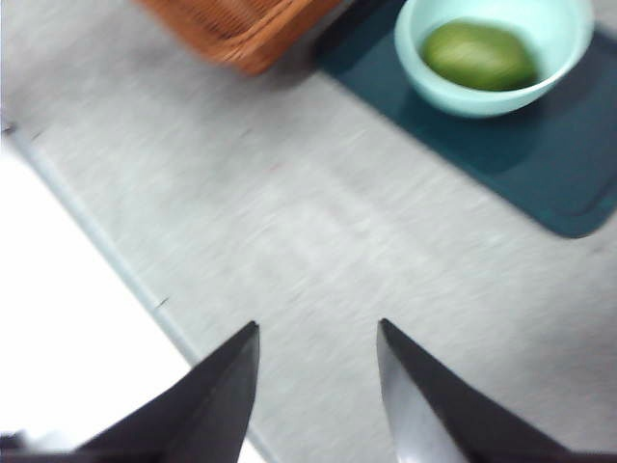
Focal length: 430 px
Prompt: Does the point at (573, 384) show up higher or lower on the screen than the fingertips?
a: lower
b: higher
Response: a

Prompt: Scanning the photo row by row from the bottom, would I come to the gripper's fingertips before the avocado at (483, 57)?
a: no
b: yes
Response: b

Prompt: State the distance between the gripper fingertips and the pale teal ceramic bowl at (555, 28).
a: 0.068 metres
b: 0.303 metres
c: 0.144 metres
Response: b

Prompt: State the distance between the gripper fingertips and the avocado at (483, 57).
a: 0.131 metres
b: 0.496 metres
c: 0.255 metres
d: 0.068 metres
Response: c

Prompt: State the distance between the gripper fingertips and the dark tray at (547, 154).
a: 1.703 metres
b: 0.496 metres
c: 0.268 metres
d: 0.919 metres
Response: c

